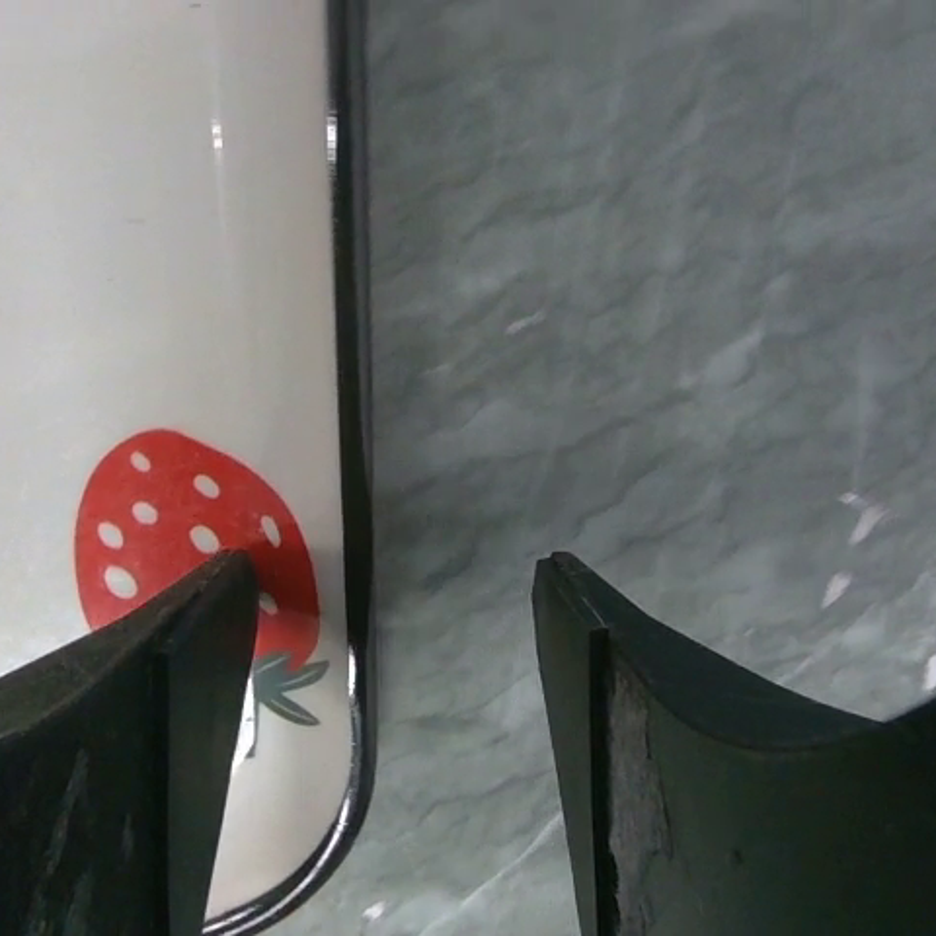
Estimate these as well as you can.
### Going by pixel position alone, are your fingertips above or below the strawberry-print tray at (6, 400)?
Below

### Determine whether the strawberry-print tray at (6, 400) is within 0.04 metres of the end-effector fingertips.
No

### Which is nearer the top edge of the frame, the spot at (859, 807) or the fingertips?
The fingertips

